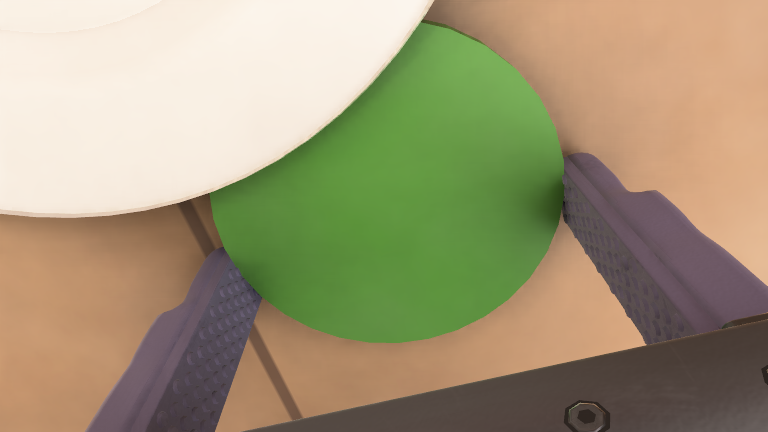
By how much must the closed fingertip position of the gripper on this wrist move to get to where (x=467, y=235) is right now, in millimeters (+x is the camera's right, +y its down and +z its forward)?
(19, 1, -10)

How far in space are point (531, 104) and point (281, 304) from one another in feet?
0.30

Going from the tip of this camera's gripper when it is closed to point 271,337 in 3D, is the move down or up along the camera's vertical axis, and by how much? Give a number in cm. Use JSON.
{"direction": "down", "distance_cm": 3.7}

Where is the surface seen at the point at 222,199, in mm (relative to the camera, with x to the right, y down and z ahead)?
(-44, -4, 138)

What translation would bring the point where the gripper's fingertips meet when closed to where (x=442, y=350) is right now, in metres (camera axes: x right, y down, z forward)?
(0.016, 0.043, 0.025)

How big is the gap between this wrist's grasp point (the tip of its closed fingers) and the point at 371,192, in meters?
0.02

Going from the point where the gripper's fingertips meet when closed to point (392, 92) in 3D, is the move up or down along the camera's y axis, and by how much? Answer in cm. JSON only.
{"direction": "up", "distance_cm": 3.5}

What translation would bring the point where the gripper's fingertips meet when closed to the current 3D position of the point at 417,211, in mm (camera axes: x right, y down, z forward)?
(5, -6, -13)

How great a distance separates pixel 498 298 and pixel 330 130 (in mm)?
71

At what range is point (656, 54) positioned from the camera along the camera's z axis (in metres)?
0.13

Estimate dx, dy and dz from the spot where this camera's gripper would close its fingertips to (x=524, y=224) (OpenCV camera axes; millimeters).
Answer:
(35, -2, -11)

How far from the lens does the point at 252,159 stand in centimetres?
12.5

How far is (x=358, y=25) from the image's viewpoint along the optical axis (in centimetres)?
11.2

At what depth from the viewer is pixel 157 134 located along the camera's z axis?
12.4 centimetres

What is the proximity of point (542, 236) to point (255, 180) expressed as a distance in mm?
80

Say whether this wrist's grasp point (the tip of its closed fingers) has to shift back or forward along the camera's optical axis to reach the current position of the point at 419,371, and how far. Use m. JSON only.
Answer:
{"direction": "forward", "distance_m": 0.030}

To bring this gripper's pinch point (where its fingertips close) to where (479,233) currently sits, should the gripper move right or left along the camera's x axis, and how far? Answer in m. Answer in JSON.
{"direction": "right", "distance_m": 0.022}

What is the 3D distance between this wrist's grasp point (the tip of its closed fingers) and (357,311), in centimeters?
2.8

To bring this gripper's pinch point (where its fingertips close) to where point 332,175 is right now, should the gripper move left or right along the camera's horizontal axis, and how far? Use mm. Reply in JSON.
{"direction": "left", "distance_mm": 18}

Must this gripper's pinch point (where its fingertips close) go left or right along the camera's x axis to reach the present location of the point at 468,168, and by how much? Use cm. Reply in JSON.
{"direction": "right", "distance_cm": 1.8}
